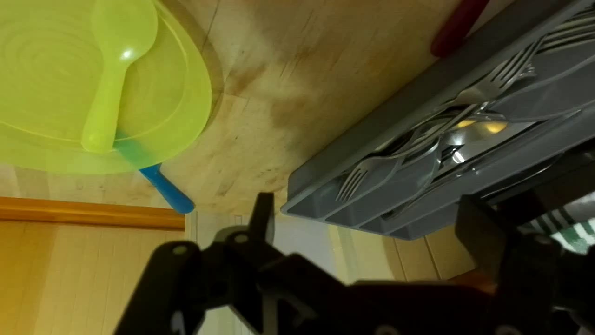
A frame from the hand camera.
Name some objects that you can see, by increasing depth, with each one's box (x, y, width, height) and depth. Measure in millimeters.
1. yellow plastic spoon: [81, 0, 77, 154], 202 mm
2. yellow plastic plate: [0, 0, 212, 174], 219 mm
3. metal fork: [543, 22, 52, 21], 228 mm
4. metal fork: [538, 33, 57, 21], 237 mm
5. metal fork: [336, 39, 206, 162], 247 mm
6. red plastic utensil: [430, 0, 60, 57], 250 mm
7. striped cloth towel: [518, 192, 77, 62], 308 mm
8. gray cutlery tray: [281, 0, 311, 238], 334 mm
9. metal spoon: [442, 120, 66, 26], 339 mm
10. blue plastic utensil: [139, 163, 56, 51], 392 mm

